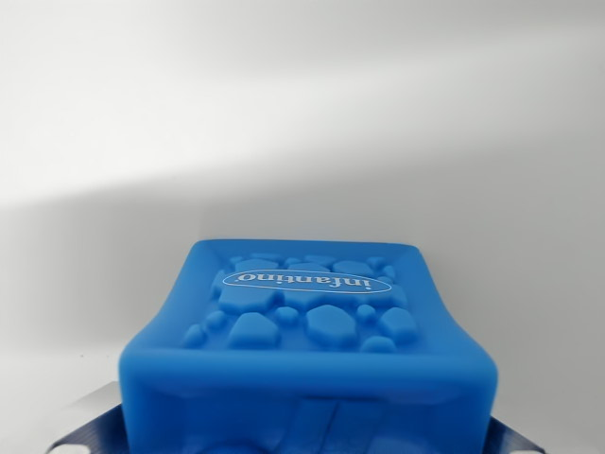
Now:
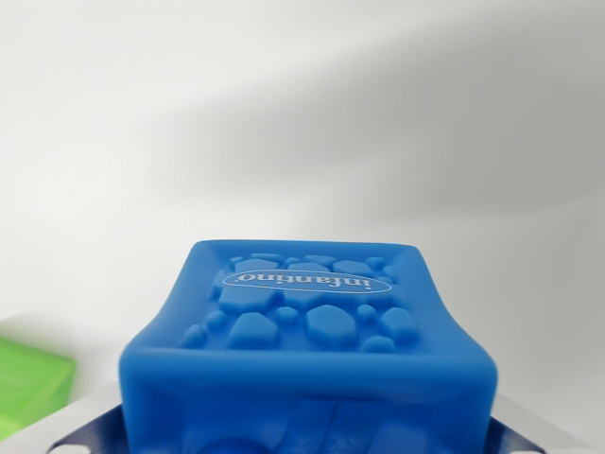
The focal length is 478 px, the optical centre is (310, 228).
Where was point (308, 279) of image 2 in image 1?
moved
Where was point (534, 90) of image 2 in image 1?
[518, 247]
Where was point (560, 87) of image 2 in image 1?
[565, 248]
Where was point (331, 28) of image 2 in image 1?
[135, 88]
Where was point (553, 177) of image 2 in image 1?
[534, 394]
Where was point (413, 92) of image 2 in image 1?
[294, 224]
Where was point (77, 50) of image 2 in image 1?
out of view
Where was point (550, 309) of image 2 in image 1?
out of view
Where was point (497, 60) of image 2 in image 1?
[455, 186]
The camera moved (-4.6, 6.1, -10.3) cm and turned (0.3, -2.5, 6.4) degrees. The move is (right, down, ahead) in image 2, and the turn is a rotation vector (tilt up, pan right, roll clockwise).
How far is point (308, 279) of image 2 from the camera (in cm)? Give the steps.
Match in image 1: it moved, so can't triangulate
Depth by eye ≈ 9.3 cm
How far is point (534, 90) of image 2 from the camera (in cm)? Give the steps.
Match in image 1: (518, 247)
Lens distortion: small
Corrected for the turn = (518, 247) rotated by (-0.3, 2.5, -6.4) degrees = (544, 225)
Shift in y = 225 - 90 = 135 px
Pixels from centre = 225 - 228 = -3 px
Depth = (focal length * move down - pixels from centre * move ahead) / shift = (478 * 6.1 - (-3) * (-10.3)) / 135 = (2915.8 - 30.9) / 135 = 2884.9 / 135 = 21.4 cm
